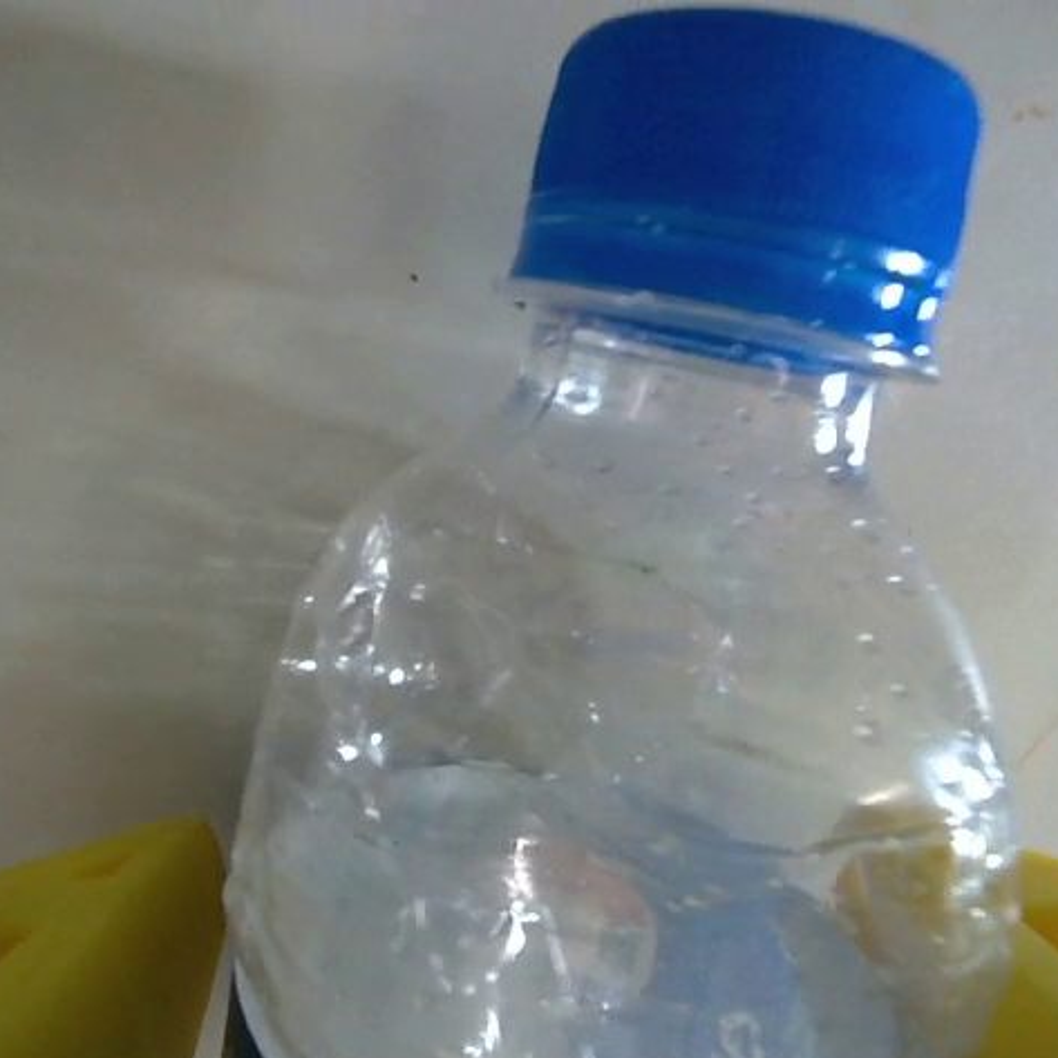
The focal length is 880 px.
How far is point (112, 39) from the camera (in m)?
0.076
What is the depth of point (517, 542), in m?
0.073
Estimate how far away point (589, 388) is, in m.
0.078
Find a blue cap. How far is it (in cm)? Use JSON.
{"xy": [750, 155], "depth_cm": 5.6}
